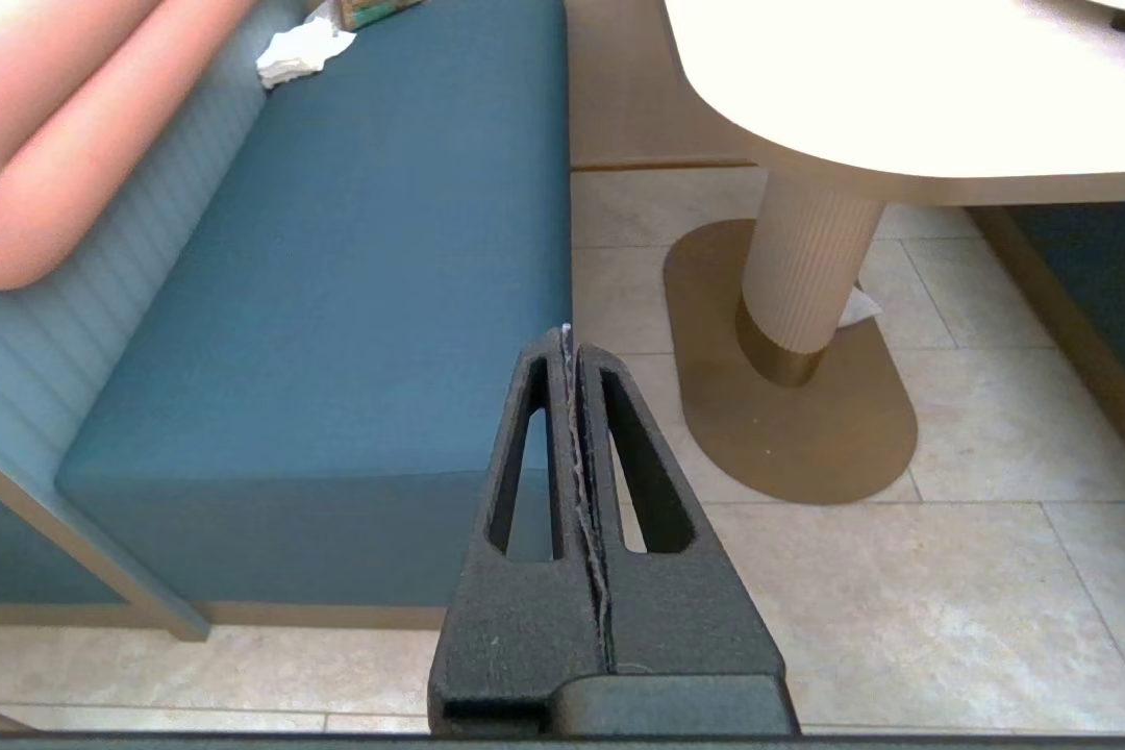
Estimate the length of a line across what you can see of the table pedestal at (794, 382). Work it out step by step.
Physical size ~ 47.9 cm
Edges: (766, 193), (812, 503)
Size in the image = sqrt((812 - 766)**2 + (503 - 193)**2) = 313 px
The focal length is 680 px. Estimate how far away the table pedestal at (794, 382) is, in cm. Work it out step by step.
Distance from the camera = focal length * physical size / size in the image = 680 * 47.9 / 313 = 104.1 cm
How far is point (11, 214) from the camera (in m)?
0.545
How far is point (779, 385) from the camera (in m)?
1.166
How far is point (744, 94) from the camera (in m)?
0.432
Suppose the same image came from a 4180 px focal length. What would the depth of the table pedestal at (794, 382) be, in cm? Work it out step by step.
Distance from the camera = focal length * physical size / size in the image = 4180 * 47.9 / 313 = 639.7 cm
